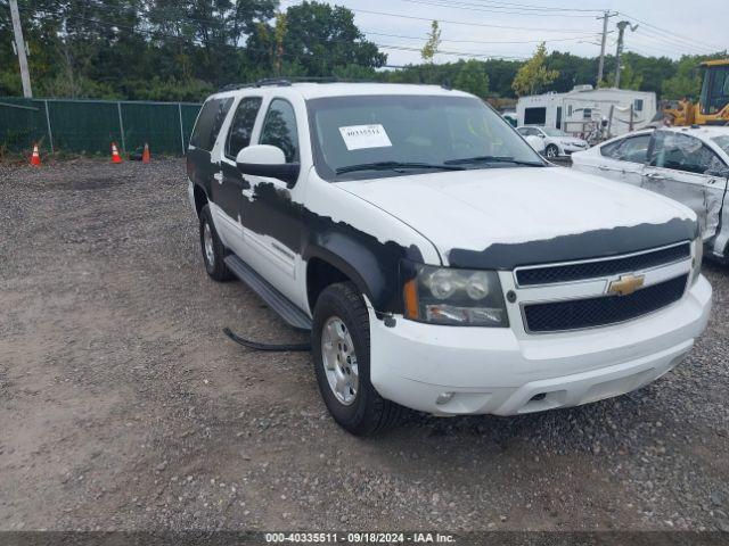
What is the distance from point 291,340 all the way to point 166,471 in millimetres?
1770

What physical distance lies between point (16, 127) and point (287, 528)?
19094mm

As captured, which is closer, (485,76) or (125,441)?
(125,441)

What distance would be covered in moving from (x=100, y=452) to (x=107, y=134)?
18.1 metres

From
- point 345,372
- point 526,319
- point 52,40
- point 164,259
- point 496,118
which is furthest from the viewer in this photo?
point 52,40

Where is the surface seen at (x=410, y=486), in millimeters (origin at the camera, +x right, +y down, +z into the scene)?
(229, 1061, 2971)

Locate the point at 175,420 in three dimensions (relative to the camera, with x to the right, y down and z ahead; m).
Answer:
(-1.12, 0.88, 3.56)

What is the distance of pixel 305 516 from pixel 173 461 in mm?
851

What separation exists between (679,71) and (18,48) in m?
80.3

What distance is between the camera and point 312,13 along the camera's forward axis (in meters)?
70.5

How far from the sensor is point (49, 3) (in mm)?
40250

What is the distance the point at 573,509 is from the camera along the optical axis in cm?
281

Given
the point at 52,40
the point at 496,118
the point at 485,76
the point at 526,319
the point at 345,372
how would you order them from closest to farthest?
the point at 526,319 → the point at 345,372 → the point at 496,118 → the point at 52,40 → the point at 485,76

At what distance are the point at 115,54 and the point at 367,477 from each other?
51.3 m

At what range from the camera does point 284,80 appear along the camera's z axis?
15.8 ft

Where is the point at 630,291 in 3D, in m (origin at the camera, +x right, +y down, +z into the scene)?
(1.23, 0.09, 2.78)

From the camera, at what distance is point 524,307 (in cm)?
261

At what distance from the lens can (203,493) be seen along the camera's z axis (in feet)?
9.57

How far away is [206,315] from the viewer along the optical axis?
5.32m

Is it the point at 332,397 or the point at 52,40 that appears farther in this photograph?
the point at 52,40

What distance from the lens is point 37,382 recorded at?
405cm

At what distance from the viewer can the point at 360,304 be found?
3.01m

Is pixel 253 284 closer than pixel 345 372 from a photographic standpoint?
No
